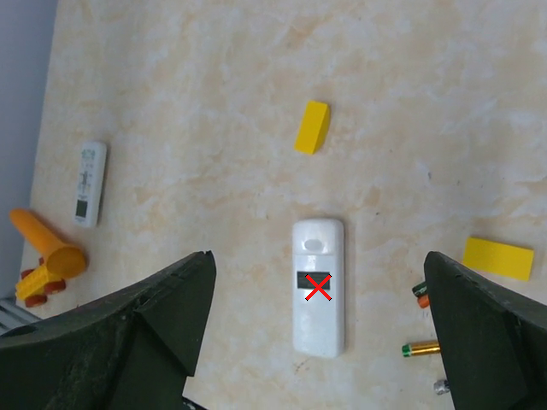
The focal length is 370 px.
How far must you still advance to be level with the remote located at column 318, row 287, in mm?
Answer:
about 92 millimeters
